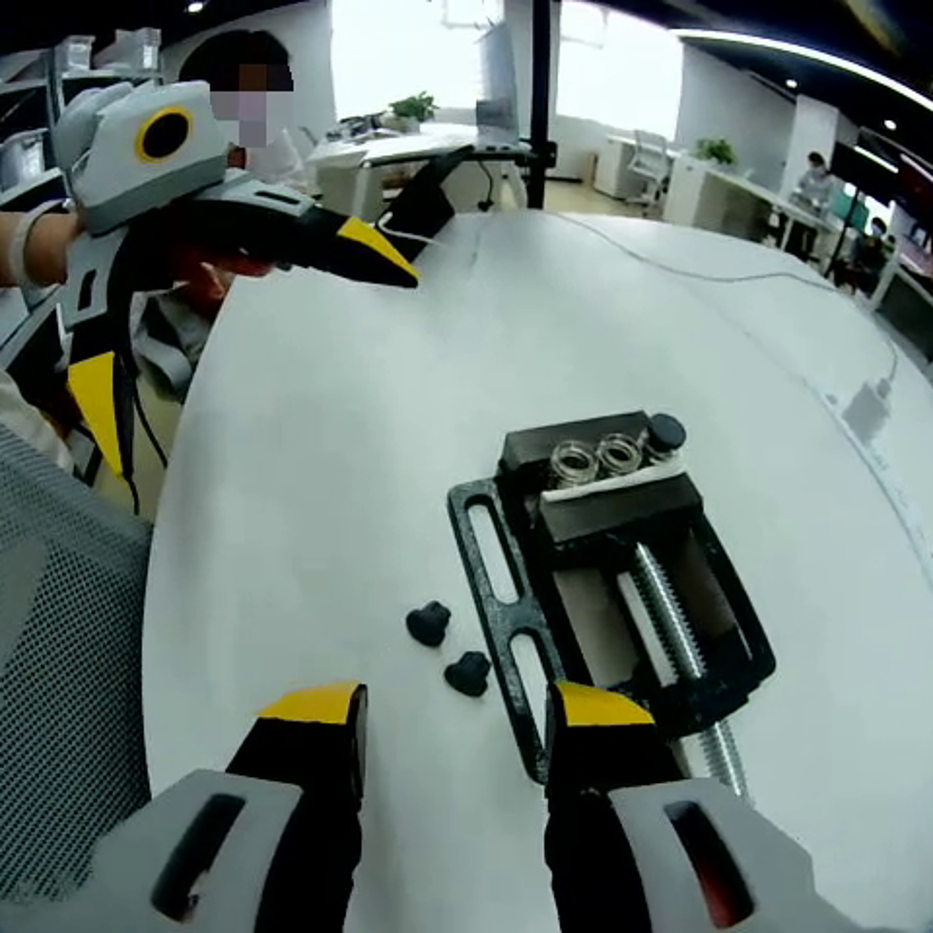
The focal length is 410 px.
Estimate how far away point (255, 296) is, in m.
0.388
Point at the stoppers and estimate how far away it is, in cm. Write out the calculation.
Location: (424, 622)
Edges: (414, 639), (447, 606)
Size in the image = sqrt((447 - 414)**2 + (639 - 606)**2) = 47 px
Real size ~ 2.1 cm
Depth = focal length * real size / size in the image = 410 * 2.1 / 47 = 18.3 cm
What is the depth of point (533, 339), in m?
0.310
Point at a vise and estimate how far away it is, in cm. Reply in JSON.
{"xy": [484, 552], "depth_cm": 20.0}
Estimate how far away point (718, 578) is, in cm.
17.6
